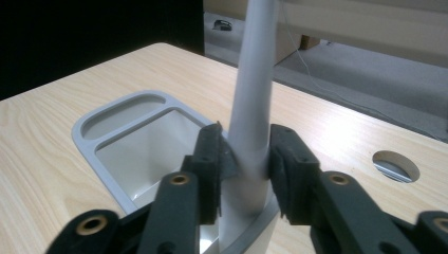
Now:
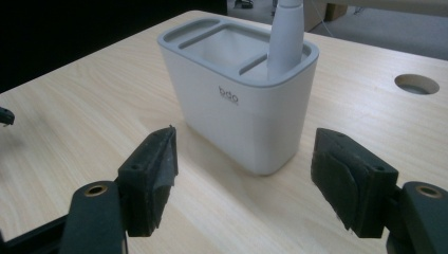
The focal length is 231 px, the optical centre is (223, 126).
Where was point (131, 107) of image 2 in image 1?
[59, 179]
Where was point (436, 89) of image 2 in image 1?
[416, 174]
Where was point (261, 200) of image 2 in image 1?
out of view
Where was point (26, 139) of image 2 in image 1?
out of view
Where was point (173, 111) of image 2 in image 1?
hidden
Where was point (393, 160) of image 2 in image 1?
out of view
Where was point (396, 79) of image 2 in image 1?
[374, 156]
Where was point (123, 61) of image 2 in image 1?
[64, 106]
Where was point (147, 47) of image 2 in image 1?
[99, 86]
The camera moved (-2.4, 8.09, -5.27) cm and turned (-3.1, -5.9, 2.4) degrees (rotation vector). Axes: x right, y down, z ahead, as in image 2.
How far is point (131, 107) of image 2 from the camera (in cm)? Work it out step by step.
In image 1: (59, 179)
Lens distortion: small
Corrected for the turn = (59, 179) rotated by (3.1, 5.9, -2.4) degrees = (96, 169)
Parallax in y = 169 - 107 = 62 px
Pixels from centre = 169 - 126 = 43 px
Depth = (focal length * move down - pixels from centre * move ahead) / parallax = (231 * 8.09 - 43 * (-5.27)) / 62 = (1868.79 - (-226.61)) / 62 = 2095.4 / 62 = 33.8 cm
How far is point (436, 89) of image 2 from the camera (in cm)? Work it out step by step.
In image 1: (416, 174)
Lens distortion: small
Corrected for the turn = (416, 174) rotated by (3.1, 5.9, -2.4) degrees = (460, 156)
Parallax in y = 156 - 89 = 67 px
Pixels from centre = 156 - 126 = 30 px
Depth = (focal length * move down - pixels from centre * move ahead) / parallax = (231 * 8.09 - 30 * (-5.27)) / 67 = (1868.79 - (-158.1)) / 67 = 2026.89 / 67 = 30.3 cm
